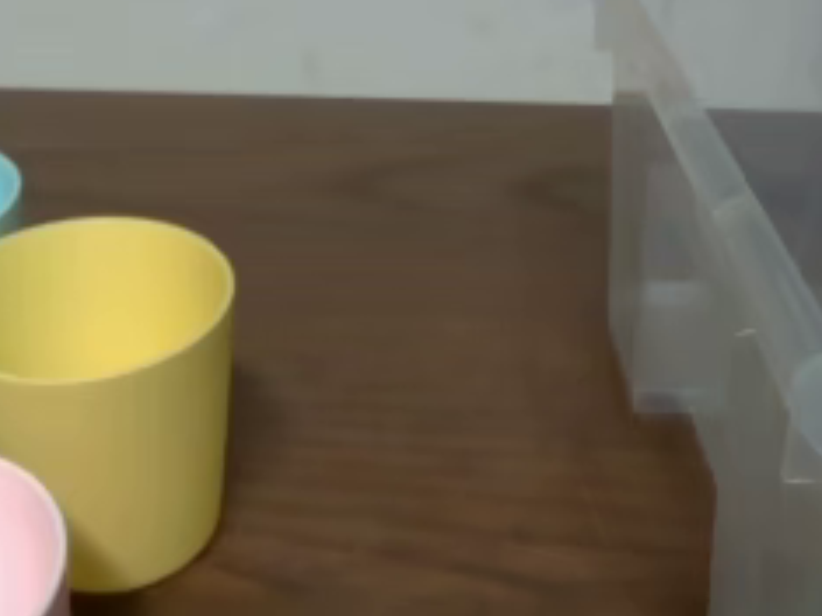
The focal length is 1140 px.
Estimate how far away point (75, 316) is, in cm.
33.1
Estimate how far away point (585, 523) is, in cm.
34.6
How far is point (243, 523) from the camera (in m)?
0.341
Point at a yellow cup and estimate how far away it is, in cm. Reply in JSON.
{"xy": [82, 313], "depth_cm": 33.2}
